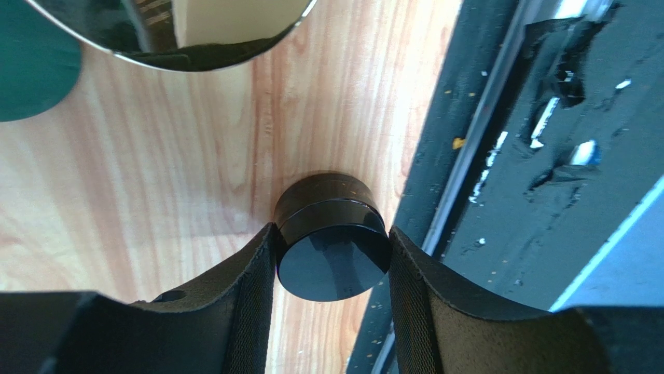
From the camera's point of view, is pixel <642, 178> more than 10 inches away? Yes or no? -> no
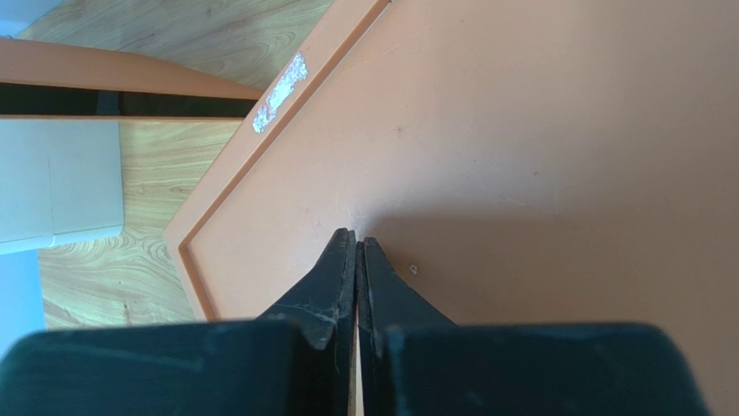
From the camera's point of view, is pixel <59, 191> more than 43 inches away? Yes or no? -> no
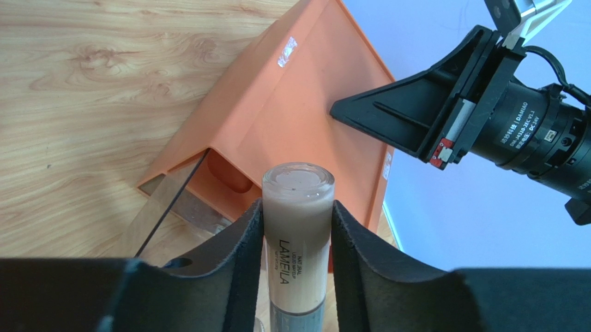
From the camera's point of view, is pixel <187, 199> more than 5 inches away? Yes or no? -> yes
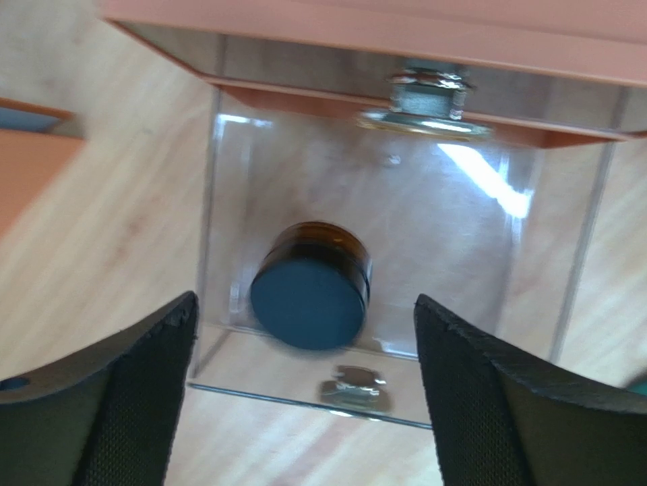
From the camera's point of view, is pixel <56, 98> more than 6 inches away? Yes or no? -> yes
